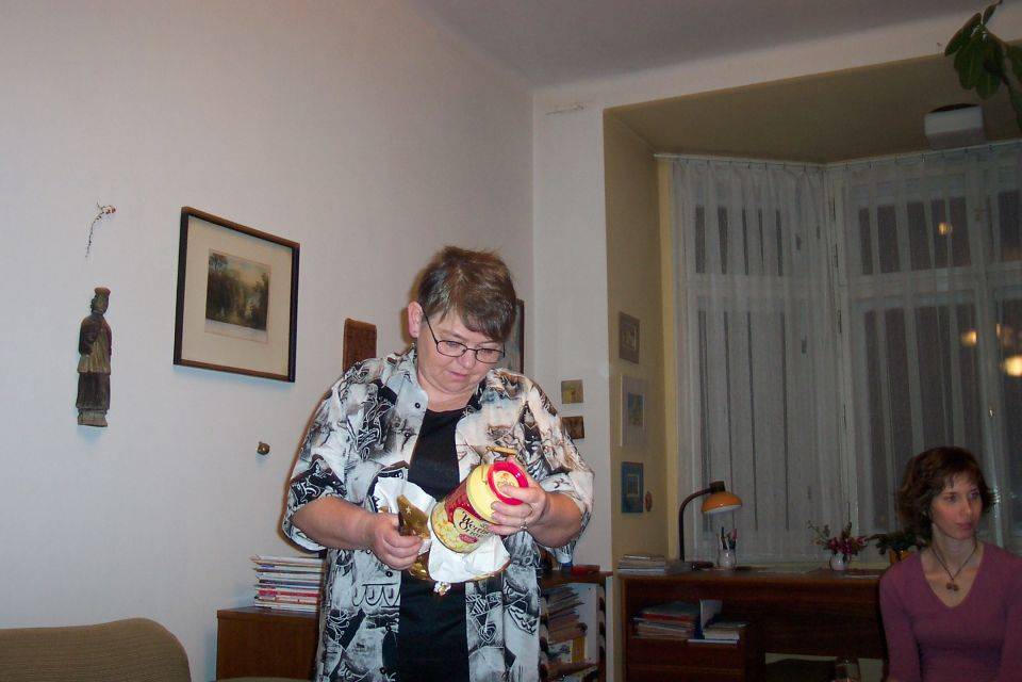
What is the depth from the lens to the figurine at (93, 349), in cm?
268.8
